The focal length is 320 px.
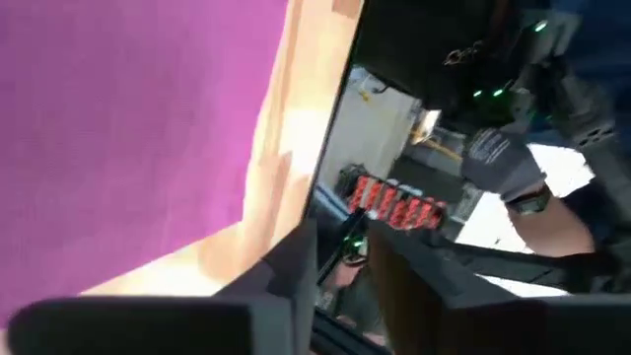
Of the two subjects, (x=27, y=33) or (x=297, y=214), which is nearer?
(x=27, y=33)

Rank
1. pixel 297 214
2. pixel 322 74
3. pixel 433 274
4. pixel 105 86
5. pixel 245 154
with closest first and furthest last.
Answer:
1. pixel 433 274
2. pixel 105 86
3. pixel 245 154
4. pixel 322 74
5. pixel 297 214

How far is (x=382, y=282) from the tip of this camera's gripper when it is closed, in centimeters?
2.3

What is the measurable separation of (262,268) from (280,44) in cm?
12.7

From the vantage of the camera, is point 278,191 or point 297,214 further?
point 297,214

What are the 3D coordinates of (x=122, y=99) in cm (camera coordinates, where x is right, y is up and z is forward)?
(-6.0, 2.5, 9.7)

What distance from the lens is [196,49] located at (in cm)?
11.5

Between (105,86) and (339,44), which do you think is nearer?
(105,86)

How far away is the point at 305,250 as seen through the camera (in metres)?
0.078

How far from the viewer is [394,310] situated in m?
0.081

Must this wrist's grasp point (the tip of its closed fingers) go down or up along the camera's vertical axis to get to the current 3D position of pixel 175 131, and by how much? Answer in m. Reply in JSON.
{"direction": "up", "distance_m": 0.038}

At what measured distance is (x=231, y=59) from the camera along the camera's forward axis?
0.435ft

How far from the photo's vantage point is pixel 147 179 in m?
0.119

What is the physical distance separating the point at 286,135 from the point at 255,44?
73mm

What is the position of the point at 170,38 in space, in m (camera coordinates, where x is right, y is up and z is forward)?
(-0.048, 0.046, 0.103)

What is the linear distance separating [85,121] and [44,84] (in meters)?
0.014

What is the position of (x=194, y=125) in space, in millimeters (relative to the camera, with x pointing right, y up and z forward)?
(-50, 22, 130)

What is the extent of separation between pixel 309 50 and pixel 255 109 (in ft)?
0.178

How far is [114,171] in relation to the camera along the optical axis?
10.5cm

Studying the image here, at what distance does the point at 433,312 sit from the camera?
6.1cm

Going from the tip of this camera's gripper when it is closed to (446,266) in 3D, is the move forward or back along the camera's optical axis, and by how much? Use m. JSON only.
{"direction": "back", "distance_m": 0.039}

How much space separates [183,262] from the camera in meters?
0.165

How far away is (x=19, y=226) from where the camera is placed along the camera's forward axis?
3.38 inches

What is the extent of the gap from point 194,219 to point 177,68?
0.076 meters

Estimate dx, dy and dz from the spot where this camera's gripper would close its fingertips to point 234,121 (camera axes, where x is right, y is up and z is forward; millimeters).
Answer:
(-50, 47, 43)

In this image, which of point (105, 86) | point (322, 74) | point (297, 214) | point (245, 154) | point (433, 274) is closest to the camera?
point (433, 274)

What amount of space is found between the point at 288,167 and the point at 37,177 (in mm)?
158
